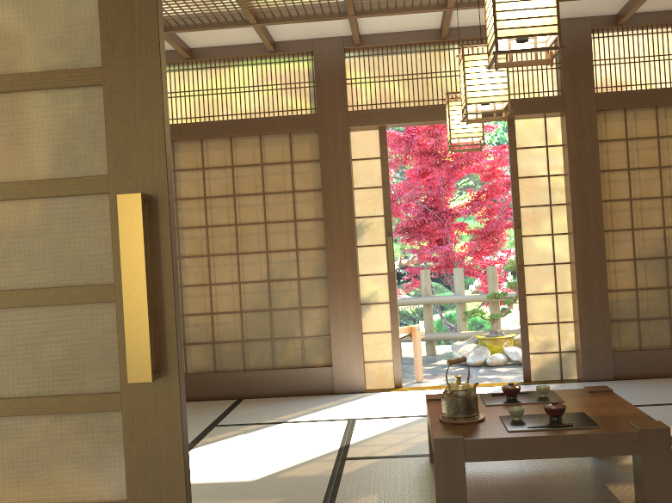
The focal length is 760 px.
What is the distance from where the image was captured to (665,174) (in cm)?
625

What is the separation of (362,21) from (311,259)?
200 centimetres

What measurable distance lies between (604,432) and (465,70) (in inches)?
70.8

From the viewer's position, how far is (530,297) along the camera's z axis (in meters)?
6.46

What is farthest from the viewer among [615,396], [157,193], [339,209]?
[339,209]

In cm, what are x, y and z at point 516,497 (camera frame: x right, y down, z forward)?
(83, 113, 350)

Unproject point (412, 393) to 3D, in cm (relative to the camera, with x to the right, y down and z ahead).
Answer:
(62, 115, 619)

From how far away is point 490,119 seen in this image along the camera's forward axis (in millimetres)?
3807

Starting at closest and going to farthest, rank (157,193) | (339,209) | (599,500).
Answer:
(157,193), (599,500), (339,209)

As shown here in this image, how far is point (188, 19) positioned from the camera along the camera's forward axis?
5.61 metres

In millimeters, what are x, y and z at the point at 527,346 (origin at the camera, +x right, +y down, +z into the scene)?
(1628, 810, 6448)

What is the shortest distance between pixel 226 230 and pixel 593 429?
157 inches

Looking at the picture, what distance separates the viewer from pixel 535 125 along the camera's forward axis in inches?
254

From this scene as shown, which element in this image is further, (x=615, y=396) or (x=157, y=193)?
(x=615, y=396)

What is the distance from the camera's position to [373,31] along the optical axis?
20.7 feet

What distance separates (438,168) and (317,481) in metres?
5.73

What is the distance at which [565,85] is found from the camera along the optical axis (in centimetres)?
623

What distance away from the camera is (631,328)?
6278 mm

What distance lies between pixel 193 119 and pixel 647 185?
387 cm

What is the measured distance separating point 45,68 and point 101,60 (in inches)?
4.0

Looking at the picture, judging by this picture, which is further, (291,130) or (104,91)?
(291,130)

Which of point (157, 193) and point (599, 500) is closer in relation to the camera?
point (157, 193)

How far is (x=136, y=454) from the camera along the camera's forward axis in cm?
126
